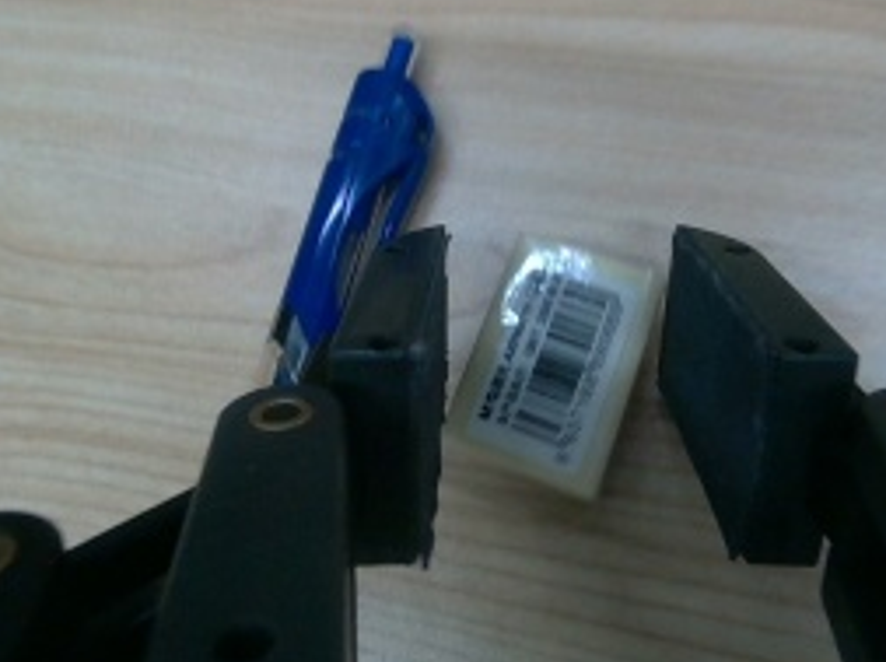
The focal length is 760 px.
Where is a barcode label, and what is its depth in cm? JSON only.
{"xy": [537, 408], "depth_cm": 10.2}
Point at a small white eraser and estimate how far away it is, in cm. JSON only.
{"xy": [562, 338], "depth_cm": 10.5}
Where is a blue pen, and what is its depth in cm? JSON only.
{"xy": [383, 141], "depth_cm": 12.4}
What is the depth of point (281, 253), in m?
0.13
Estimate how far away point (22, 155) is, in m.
0.15
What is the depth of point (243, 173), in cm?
13.7
